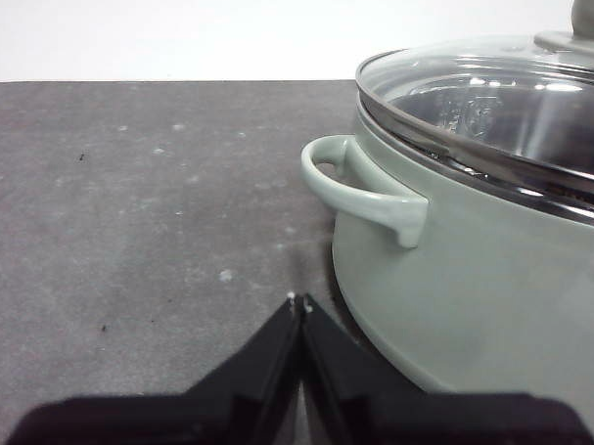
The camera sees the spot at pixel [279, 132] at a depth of 55.2 centimeters.
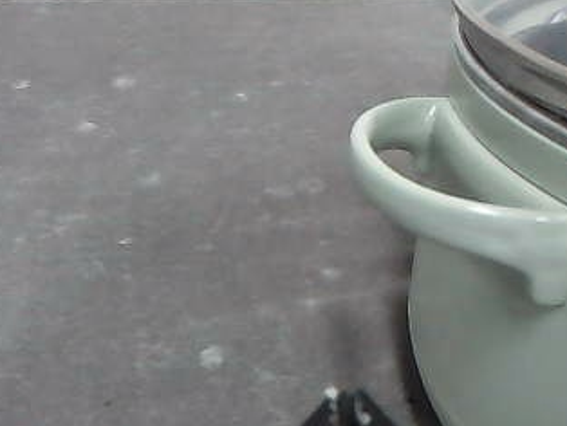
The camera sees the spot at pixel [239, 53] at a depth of 62.0 centimeters.
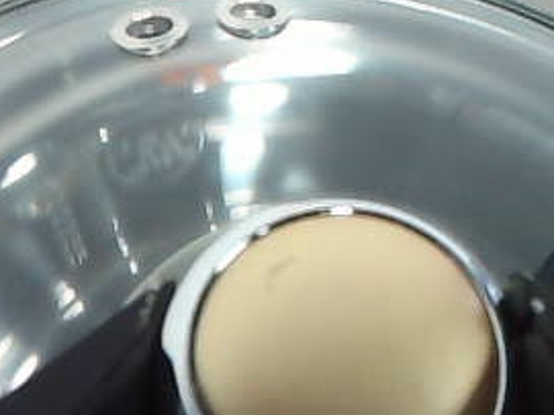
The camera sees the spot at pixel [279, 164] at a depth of 19.3 centimeters.
